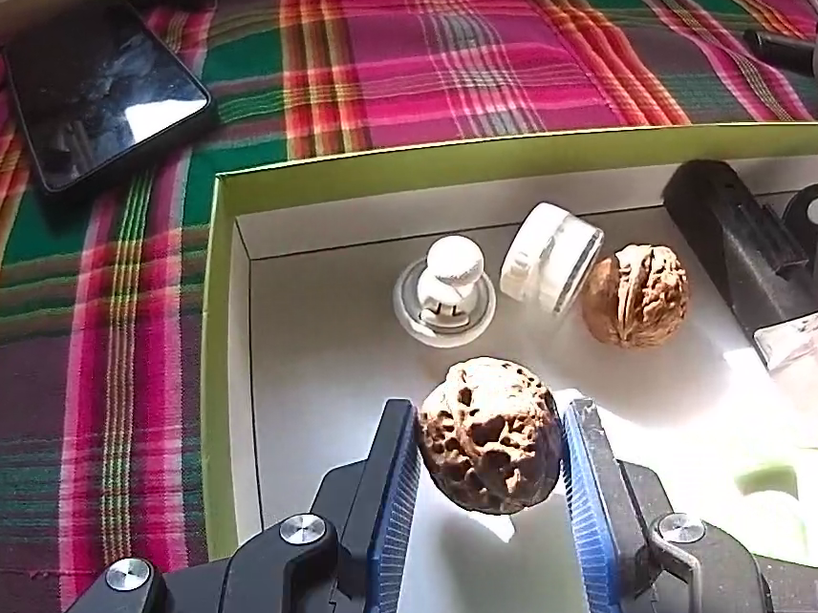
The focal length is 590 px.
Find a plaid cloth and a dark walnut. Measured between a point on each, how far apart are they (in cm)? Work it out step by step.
Plaid cloth: at (30, 454), depth ~ 12.1 cm
Dark walnut: at (491, 437), depth ~ 10.7 cm
Difference across the image ~ 13.0 cm
Depth difference = 12.1 - 10.7 = 1.4 cm
Straight-line distance = sqrt(difference across the image**2 + depth difference**2) = sqrt(13.0**2 + 1.4**2) = 13.1 cm
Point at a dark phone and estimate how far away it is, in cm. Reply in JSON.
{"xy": [104, 97], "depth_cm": 19.8}
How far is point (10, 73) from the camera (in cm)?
20.7
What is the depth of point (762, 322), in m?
0.155
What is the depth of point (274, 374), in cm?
14.5
